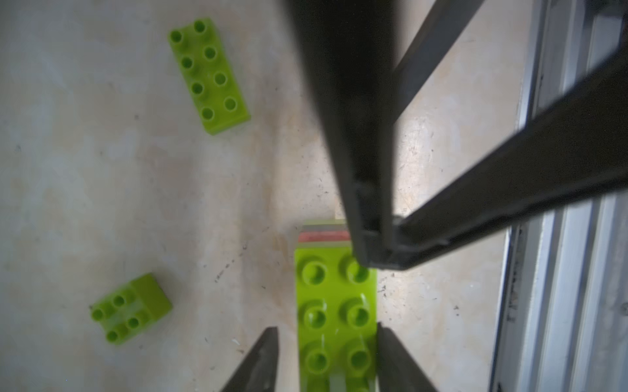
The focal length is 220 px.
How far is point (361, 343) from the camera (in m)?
0.077
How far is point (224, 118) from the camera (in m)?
0.142
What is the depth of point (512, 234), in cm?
17.2
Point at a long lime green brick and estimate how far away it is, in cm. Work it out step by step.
Position in the image: (195, 41)
Edges: (187, 85), (230, 67)
Apparent span = √((230 − 187)² + (85 − 67)²) = 47 px
Real span ≈ 2.9 cm
Distance = focal length × real span / apparent span = 220 × 2.9 / 47 = 13.6 cm
